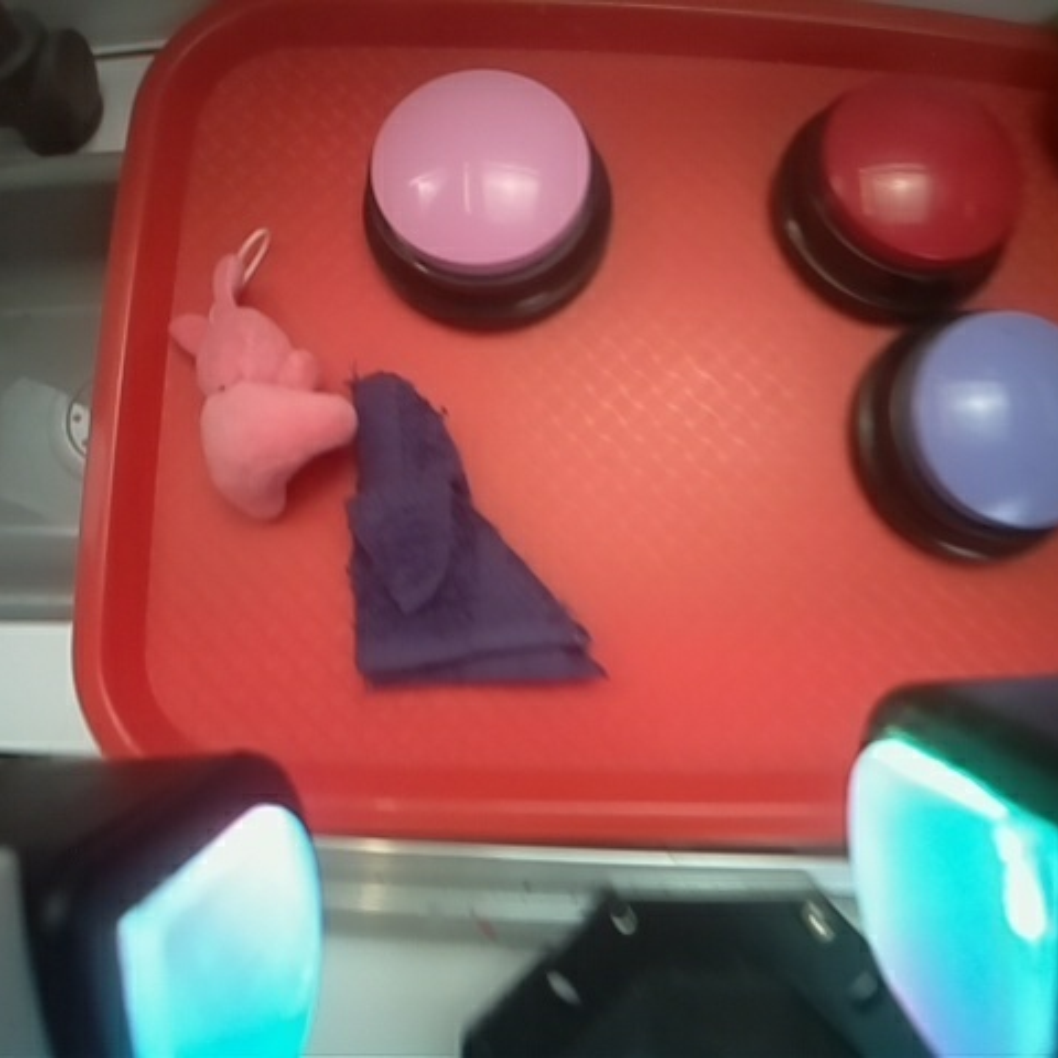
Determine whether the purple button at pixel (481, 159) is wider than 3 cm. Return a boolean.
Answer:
true
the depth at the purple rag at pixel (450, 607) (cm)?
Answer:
23.0
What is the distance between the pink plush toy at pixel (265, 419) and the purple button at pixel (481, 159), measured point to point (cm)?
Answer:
10.6
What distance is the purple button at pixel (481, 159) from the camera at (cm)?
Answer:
22.7
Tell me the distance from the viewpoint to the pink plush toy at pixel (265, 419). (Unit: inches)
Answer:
8.3
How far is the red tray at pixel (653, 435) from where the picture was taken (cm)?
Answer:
25.3
